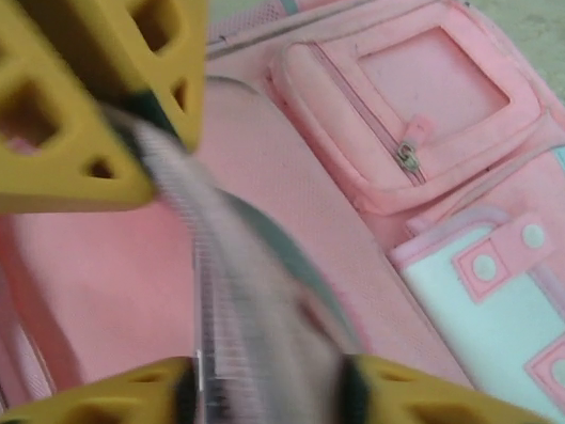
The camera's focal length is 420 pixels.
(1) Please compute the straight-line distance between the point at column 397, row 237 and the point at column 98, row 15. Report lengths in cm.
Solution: 17.6 centimeters
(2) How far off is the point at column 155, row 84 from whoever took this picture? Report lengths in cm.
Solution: 7.0 centimeters
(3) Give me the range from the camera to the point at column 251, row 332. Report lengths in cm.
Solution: 7.5 centimeters
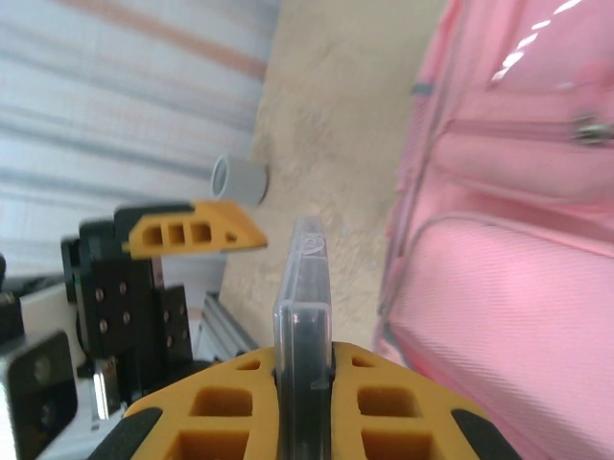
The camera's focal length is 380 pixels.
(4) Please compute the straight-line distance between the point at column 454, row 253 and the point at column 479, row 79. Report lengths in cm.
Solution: 10.8 centimeters
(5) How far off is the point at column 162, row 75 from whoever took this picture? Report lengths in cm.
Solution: 64.3 centimeters
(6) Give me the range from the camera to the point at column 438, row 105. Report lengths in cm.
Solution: 25.7 centimeters
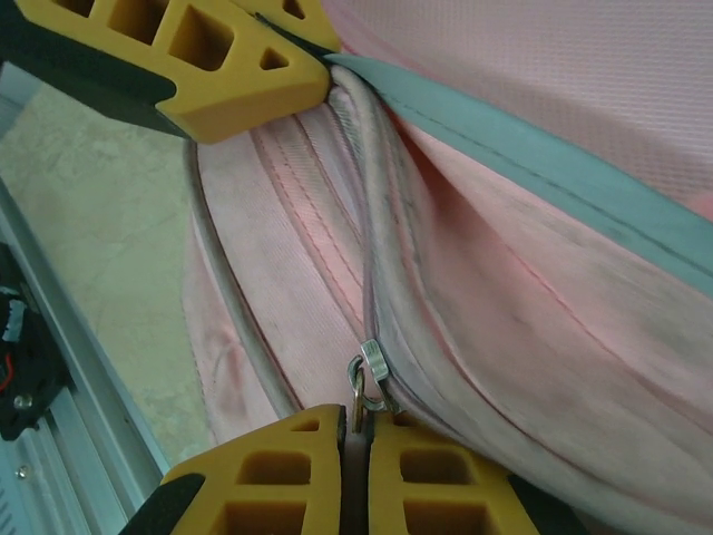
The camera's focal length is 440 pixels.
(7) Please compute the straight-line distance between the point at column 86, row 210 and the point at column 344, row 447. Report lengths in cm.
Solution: 40.8 centimeters
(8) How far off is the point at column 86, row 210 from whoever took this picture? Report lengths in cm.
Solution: 39.0 centimeters
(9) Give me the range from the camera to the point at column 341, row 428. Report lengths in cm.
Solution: 7.8 centimeters
